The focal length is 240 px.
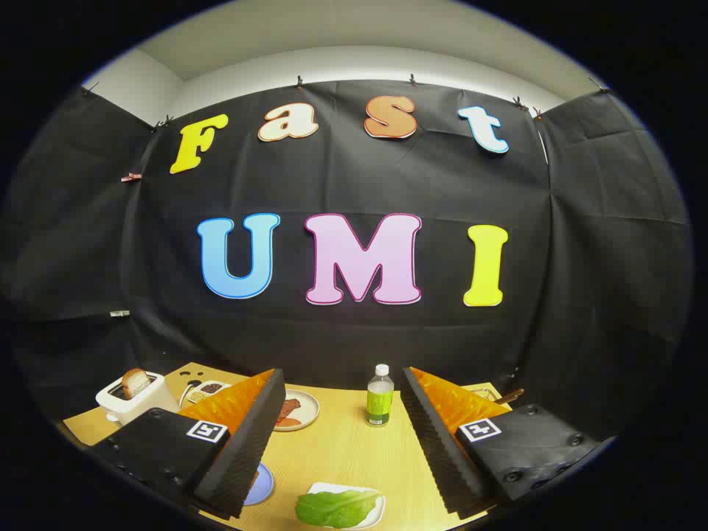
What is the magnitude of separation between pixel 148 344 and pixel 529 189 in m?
1.797

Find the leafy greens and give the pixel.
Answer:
[336, 508]

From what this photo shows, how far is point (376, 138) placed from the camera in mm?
730

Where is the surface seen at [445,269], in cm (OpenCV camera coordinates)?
(28.7, 1.3, 72.6)

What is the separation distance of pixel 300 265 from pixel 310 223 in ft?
0.516

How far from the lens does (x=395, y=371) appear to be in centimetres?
73.7

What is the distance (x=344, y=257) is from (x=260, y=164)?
1.630 ft

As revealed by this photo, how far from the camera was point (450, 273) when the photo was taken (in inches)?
28.54

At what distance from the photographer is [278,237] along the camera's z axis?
749 mm

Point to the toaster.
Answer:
(136, 400)

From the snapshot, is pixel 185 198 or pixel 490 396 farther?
pixel 185 198

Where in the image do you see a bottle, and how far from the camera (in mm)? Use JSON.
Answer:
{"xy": [379, 397], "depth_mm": 463}

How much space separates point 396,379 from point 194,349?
809mm

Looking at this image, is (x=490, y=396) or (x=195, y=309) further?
(x=195, y=309)

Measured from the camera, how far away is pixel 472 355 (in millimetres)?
728

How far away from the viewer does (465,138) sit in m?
0.715

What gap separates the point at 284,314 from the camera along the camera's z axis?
752 mm

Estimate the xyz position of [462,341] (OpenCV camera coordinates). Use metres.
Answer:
(0.370, 0.294, 0.728)

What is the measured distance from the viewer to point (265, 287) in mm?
753

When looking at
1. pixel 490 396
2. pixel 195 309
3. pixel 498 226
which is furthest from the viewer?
pixel 195 309
